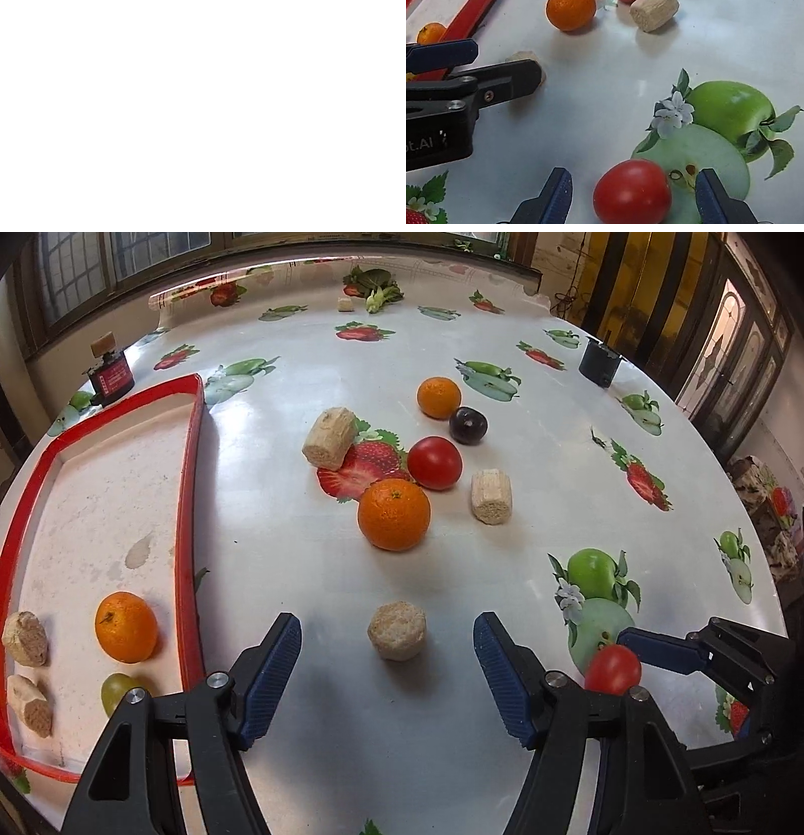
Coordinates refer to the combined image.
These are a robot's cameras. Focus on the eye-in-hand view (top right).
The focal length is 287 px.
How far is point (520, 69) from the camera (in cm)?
13.6
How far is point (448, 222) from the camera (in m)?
0.135
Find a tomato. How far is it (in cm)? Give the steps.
Pixel: (632, 193)
Edges: (593, 205), (669, 186)
Size in the image = sqrt((669 - 593)^2 + (205 - 186)^2) = 78 px
True size: about 3.2 cm
Depth = focal length * true size / size in the image = 287 * 3.2 / 78 = 11.8 cm
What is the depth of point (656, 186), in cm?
11.0
